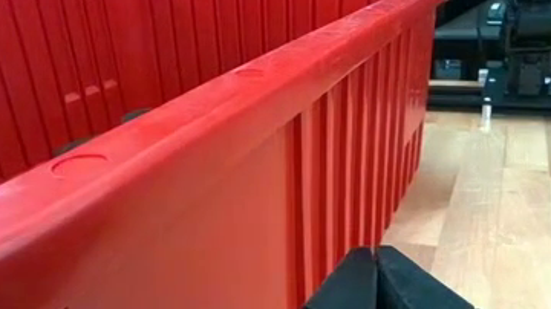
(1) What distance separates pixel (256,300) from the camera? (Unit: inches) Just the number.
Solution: 6.7
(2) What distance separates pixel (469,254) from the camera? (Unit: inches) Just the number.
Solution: 15.2
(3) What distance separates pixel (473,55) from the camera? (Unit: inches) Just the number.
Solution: 37.3
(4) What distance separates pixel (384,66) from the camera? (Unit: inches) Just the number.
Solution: 11.8
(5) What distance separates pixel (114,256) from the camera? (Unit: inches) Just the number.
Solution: 3.4
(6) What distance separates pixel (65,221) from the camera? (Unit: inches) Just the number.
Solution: 3.0
